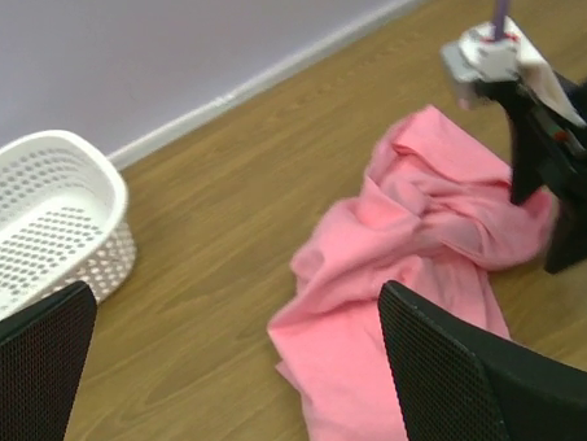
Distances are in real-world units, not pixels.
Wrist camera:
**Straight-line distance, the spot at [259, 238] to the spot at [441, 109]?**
Somewhere around 26.4 cm.

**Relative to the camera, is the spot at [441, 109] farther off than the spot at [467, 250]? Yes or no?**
yes

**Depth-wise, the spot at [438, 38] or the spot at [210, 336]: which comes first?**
The spot at [210, 336], I think.

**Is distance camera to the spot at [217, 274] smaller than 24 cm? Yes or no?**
no

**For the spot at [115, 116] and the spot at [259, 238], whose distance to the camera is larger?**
My answer is the spot at [115, 116].

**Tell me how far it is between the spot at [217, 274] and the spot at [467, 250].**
That's roughly 23.1 cm.

